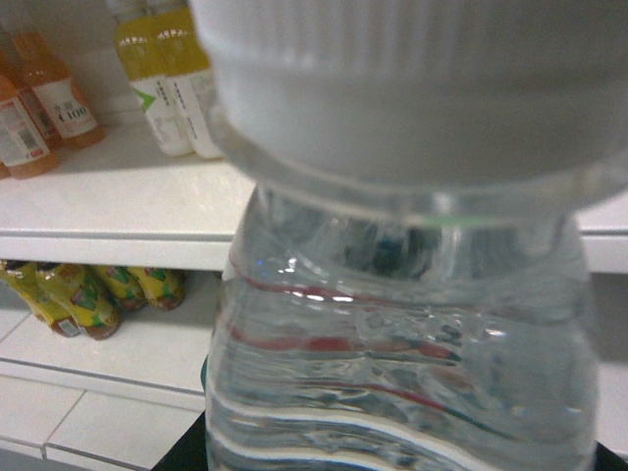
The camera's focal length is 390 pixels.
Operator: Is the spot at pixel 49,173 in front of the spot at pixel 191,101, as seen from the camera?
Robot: No
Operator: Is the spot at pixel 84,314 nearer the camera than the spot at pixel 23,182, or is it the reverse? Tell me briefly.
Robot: The spot at pixel 23,182 sits closer.
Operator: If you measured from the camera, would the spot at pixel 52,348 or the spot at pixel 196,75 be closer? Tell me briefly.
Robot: The nearer one is the spot at pixel 196,75.
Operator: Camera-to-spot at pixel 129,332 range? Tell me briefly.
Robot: Somewhere near 71.4cm.
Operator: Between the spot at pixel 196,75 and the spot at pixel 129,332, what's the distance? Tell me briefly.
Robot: It's about 50.4cm.
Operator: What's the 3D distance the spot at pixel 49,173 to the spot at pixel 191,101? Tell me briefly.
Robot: Around 30.0cm, point to point.
